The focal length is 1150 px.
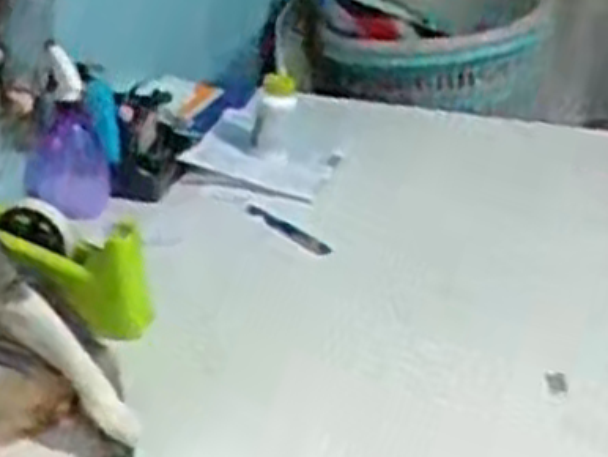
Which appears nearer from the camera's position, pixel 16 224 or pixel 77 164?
pixel 16 224

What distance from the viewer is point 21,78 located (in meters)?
1.281

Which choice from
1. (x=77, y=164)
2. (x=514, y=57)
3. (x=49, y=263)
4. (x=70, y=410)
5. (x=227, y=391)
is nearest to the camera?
(x=70, y=410)

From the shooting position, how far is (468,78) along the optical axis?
1684 millimetres

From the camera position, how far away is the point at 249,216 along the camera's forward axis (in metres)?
1.349

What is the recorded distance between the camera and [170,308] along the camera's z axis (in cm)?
145.0

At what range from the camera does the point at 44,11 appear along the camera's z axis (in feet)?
4.104

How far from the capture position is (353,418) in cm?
141.7

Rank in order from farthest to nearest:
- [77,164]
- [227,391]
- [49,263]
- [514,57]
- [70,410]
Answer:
[514,57]
[227,391]
[77,164]
[49,263]
[70,410]

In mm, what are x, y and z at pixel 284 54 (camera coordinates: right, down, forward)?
(-30, -261, 1725)

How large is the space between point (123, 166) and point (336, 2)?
0.509m

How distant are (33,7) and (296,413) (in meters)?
0.595

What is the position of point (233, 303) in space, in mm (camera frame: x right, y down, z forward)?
(-87, 92, 1416)

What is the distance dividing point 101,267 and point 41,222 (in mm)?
75

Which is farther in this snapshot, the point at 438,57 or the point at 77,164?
the point at 438,57

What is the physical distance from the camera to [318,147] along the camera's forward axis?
147.2 cm

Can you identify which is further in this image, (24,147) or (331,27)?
(331,27)

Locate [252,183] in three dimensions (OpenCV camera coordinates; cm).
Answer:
(-6.2, -5.4, 139.6)

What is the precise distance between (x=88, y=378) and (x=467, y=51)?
0.922m

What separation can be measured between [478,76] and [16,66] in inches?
27.56

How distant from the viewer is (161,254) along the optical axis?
4.606ft

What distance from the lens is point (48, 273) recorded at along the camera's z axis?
1044mm

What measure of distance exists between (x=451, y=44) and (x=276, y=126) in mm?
359
